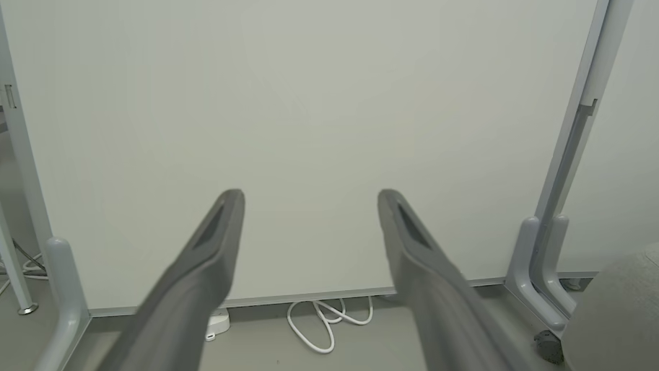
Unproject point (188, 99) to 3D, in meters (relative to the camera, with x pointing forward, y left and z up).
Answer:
(0.557, 0.226, 0.138)

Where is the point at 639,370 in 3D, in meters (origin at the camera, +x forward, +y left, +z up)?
(0.462, -0.413, -0.247)

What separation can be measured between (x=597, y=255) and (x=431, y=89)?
0.650 m

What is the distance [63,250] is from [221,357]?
355 millimetres

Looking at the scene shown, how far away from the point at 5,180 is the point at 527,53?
1800 mm

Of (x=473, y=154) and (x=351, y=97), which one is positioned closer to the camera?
(x=351, y=97)

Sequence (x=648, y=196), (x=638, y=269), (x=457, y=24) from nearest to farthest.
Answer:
(x=638, y=269)
(x=457, y=24)
(x=648, y=196)

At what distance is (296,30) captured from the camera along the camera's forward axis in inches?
21.45

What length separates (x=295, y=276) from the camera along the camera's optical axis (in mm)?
737

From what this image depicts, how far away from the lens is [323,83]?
23.04 inches

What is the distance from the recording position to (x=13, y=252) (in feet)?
2.382

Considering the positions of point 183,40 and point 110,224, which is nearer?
point 183,40

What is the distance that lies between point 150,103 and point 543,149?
0.744 meters

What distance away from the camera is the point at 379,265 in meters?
0.761

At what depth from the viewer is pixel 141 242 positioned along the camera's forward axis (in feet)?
2.110

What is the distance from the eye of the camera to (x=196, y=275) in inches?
3.02

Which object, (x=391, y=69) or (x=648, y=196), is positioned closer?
(x=391, y=69)

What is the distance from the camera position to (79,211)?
1.963ft

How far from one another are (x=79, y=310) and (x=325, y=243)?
49.1cm

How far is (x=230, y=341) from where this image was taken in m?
0.733

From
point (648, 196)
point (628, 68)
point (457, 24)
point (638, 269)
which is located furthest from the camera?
point (648, 196)

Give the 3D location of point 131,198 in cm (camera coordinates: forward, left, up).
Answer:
(60.6, 34.6, -2.2)

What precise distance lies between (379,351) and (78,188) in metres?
0.645
